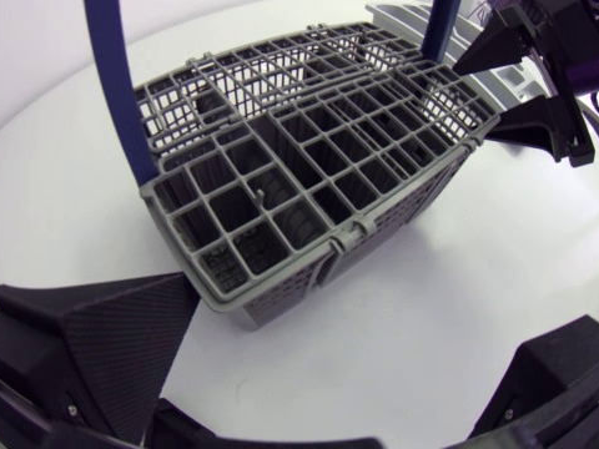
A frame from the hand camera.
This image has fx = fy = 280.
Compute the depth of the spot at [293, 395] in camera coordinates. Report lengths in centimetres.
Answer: 17.7
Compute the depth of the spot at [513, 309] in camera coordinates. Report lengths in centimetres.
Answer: 21.2
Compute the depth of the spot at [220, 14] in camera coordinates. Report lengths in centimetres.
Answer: 44.0
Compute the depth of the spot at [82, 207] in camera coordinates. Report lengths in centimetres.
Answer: 22.9
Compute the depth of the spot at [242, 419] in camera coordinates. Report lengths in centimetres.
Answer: 16.6
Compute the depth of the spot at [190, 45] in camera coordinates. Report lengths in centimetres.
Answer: 37.3
